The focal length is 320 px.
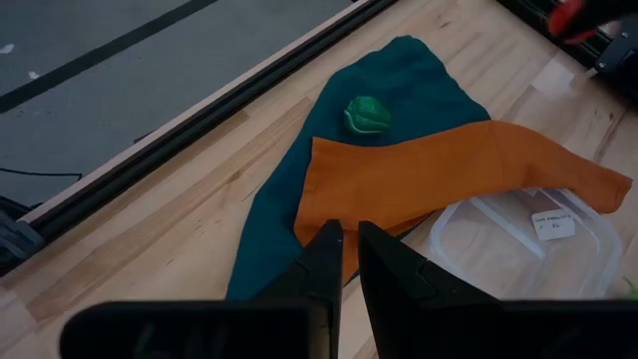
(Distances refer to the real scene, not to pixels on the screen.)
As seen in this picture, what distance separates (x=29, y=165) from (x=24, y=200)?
14.1cm

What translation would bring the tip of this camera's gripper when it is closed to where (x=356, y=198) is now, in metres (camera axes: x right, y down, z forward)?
(0.027, -0.002, 0.233)

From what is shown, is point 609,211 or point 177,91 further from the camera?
point 177,91

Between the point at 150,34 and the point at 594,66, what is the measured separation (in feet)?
5.282

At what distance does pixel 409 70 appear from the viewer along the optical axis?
0.472m

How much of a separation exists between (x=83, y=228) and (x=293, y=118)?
0.263 m

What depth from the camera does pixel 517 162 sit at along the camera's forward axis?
34.4cm

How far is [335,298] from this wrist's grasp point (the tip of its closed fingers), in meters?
0.045

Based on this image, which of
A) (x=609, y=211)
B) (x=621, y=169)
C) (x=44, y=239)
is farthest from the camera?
(x=621, y=169)

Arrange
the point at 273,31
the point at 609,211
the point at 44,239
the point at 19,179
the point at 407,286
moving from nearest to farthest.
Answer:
the point at 407,286 < the point at 44,239 < the point at 609,211 < the point at 19,179 < the point at 273,31

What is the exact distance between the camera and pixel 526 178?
345 millimetres

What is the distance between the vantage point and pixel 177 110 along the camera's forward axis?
4.338ft

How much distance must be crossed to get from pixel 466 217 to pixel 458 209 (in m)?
0.014

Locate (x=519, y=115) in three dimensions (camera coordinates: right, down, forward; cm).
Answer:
(30.0, -10.2, 48.3)

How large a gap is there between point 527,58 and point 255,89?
45.5cm

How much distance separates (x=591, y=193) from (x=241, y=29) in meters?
1.537

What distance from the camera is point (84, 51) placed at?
1367 mm

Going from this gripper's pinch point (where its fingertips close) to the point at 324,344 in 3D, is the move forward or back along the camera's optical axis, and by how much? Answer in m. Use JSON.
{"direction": "back", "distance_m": 0.061}

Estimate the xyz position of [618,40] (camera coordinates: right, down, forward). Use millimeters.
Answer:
(502, -240, 540)

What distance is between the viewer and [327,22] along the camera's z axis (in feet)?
1.567

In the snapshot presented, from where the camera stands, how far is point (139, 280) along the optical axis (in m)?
0.320

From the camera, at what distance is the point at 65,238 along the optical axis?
0.323 metres

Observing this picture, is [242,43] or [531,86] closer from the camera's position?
[531,86]

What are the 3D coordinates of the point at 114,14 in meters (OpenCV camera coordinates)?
(-0.947, -0.770, 1.461)

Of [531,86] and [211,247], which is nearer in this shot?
[211,247]

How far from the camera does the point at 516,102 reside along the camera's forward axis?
0.492 meters

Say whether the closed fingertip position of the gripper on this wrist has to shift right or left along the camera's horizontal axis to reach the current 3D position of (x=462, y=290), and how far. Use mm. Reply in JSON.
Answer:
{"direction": "right", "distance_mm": 17}
